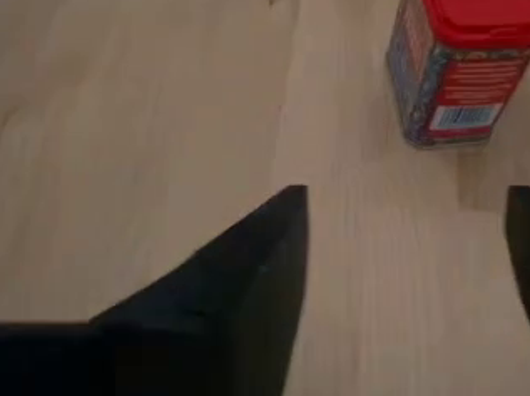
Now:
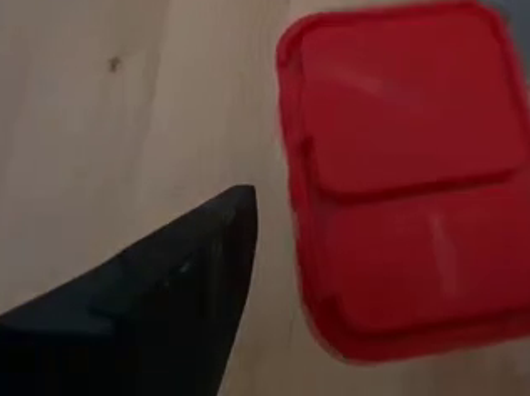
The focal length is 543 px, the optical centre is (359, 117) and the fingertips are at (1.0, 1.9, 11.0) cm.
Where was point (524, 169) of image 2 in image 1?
out of view
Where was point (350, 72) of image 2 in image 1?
out of view
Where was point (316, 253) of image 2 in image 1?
[435, 1]
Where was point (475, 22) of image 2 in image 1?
out of view
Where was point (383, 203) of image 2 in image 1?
out of view
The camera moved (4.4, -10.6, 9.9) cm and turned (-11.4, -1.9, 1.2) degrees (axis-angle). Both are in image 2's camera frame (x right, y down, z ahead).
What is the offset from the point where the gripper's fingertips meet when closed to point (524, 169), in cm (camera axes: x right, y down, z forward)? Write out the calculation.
Same point in image 1: out of view, so can't triangulate
Estimated depth ~ 9.7 cm
Right of the camera = (x - centre x) * depth / focal length = (524 - 359) * 9.7 / 543 = 2.9 cm
Down from the camera = (y - centre y) * depth / focal length = (169 - 117) * 9.7 / 543 = 0.9 cm
From the fingertips = (right, down, depth) - fingertips = (2.9, 0.9, 9.7) - (1.0, 1.9, 11.0) = (1.9, -1.0, -1.3) cm
Would closing now pinch that exact spot? maybe
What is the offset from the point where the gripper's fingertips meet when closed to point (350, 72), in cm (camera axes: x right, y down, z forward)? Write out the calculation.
Same point in image 1: out of view, so can't triangulate
Estimated depth ~ 10.1 cm
Right of the camera = (x - centre x) * depth / focal length = (350 - 359) * 10.1 / 543 = -0.2 cm
Down from the camera = (y - centre y) * depth / focal length = (72 - 117) * 10.1 / 543 = -0.8 cm
From the fingertips = (right, down, depth) - fingertips = (-0.2, -0.8, 10.1) - (1.0, 1.9, 11.0) = (-1.2, -2.7, -0.9) cm
Would closing now pinch that exact spot? no
